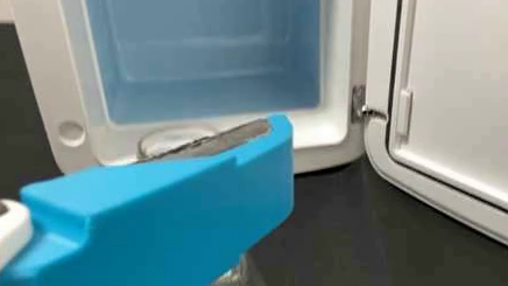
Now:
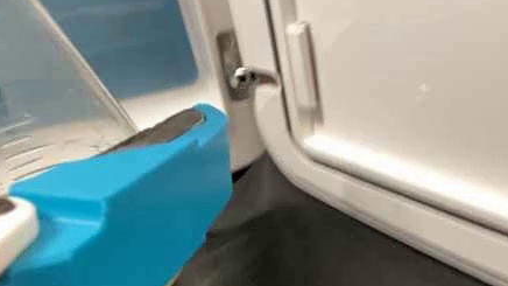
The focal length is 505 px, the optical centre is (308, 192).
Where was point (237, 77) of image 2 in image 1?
[362, 111]
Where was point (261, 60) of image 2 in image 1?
[379, 104]
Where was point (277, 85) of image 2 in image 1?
[386, 120]
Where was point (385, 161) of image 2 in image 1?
[440, 167]
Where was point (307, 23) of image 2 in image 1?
[411, 90]
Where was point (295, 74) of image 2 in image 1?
[399, 116]
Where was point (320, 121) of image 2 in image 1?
[406, 142]
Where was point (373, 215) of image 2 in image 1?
[428, 196]
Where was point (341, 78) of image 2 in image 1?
[425, 121]
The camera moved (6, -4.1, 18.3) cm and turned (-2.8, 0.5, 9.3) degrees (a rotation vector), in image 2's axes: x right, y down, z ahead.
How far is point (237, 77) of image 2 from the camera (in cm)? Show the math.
In image 1: (362, 111)
Lens distortion: small
With the camera's turn undone = (362, 111) rotated by (2.8, -0.5, -9.3) degrees = (342, 78)
Parallax in x = 342 − 237 = 105 px
Pixels from centre = 342 − 308 = 34 px
Depth = (focal length × move right − pixels from centre × move ahead) ÷ parallax = (505 × 6 − 34 × 18.3) ÷ 105 = (3030 − 622.2) ÷ 105 = 2407.8 ÷ 105 = 22.9 cm
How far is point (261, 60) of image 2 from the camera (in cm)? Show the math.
In image 1: (379, 104)
Lens distortion: small
With the camera's turn undone = (379, 104) rotated by (2.8, -0.5, -9.3) degrees = (358, 68)
Parallax in x = 358 − 261 = 97 px
Pixels from centre = 358 − 308 = 50 px
Depth = (focal length × move right − pixels from centre × move ahead) ÷ parallax = (505 × 6 − 50 × 18.3) ÷ 97 = (3030 − 915) ÷ 97 = 2115 ÷ 97 = 21.8 cm
